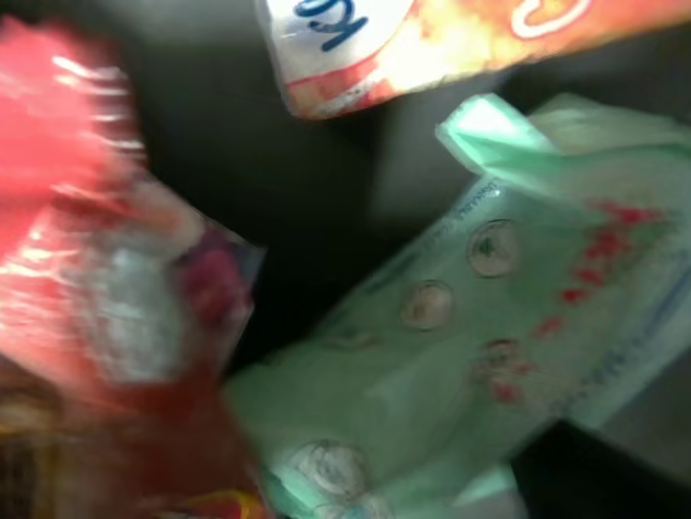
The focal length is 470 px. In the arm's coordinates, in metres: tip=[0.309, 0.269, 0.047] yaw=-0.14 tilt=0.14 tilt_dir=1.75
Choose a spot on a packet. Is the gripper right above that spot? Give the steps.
Packet: at (362, 51)
Where the gripper would land: (279, 425)
Error right in the picture ≈ 0.012 m
Error up in the picture ≈ 0.069 m
Picture right, in the arm's axes = (cos(yaw), sin(yaw)) = (cos(-0.14), sin(-0.14)) = (0.990, -0.140)
Picture up, in the arm's axes = (-sin(yaw), cos(yaw)) = (0.140, 0.990)
Move = error right * picture right + error up * picture up = 0.012 * (0.990, -0.140) + 0.069 * (0.140, 0.990) = (0.022, 0.067) m
Goal = tip + move = (0.309, 0.269) + (0.022, 0.067) = (0.331, 0.336) m
Distance to move = sqrt(0.022^2 + 0.067^2) = 0.071 m
Lined up (within 0.02 m)? 0.071 >= 0.02, so no
